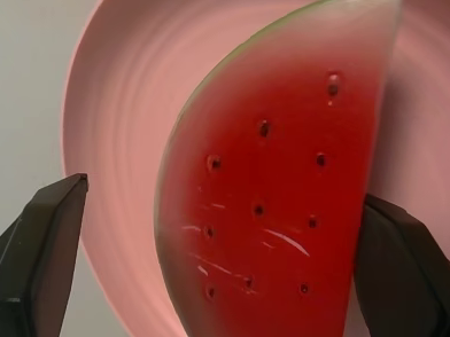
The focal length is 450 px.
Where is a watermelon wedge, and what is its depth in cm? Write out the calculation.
Location: (266, 159)
Edges: (163, 157), (363, 192)
Apparent span = sqrt((363 - 163)**2 + (192 - 157)**2) = 203 px
Actual span ~ 5.8 cm
Depth = focal length * actual span / apparent span = 450 * 5.8 / 203 = 12.9 cm
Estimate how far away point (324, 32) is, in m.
0.108
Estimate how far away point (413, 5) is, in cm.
12.2
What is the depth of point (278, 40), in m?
0.113
